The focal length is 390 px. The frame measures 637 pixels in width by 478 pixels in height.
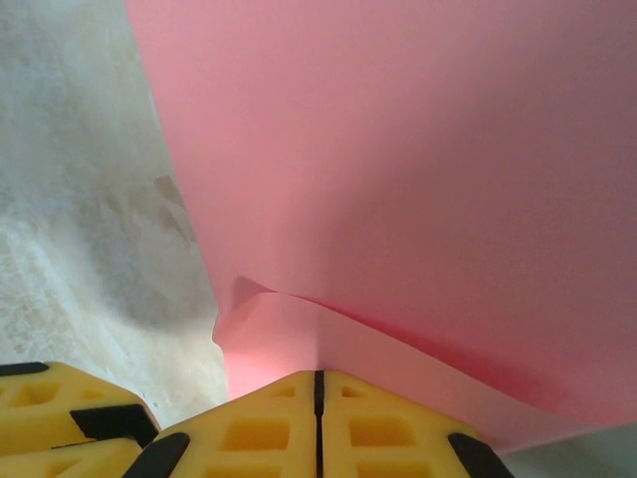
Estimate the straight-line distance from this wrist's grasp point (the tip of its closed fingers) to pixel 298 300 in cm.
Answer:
2.2

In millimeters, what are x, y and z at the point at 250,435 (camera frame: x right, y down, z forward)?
(-13, 35, 71)

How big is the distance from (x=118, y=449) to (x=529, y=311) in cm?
8.5

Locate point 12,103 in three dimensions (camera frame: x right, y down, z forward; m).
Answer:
(-0.125, -0.057, 0.158)

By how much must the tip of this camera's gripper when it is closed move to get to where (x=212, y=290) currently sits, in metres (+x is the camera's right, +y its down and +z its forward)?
(-0.033, -0.021, 0.024)

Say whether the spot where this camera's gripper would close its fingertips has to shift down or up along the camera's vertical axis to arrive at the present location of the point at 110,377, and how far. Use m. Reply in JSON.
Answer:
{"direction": "down", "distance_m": 0.039}

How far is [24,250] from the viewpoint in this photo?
0.734 ft

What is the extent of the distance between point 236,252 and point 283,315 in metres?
0.021

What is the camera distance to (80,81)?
12.0cm

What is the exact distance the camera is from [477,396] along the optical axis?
0.071 metres

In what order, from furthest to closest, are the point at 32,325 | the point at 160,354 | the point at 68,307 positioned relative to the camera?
the point at 32,325 → the point at 68,307 → the point at 160,354

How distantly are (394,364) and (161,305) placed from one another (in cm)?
9.6

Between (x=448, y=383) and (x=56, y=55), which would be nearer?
(x=448, y=383)

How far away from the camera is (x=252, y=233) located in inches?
3.83

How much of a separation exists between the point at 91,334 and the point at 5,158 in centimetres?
9.6

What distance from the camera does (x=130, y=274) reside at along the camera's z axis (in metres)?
0.149

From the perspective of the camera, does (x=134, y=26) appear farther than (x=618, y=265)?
Yes

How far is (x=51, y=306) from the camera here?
0.233 metres

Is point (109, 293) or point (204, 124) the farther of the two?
point (109, 293)

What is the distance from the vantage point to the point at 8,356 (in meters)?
0.391

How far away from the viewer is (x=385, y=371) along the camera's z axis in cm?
8.1

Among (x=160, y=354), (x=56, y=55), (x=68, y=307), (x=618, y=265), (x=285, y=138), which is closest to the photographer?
(x=618, y=265)

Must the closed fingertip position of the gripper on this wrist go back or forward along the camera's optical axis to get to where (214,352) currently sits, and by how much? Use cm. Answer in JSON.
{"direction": "forward", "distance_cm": 3.8}

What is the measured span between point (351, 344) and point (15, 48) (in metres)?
0.156

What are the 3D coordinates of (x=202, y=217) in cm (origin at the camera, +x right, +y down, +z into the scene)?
(-3.2, -0.7, 10.7)

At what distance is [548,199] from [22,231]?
0.824 ft

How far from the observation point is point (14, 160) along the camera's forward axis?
0.180 meters
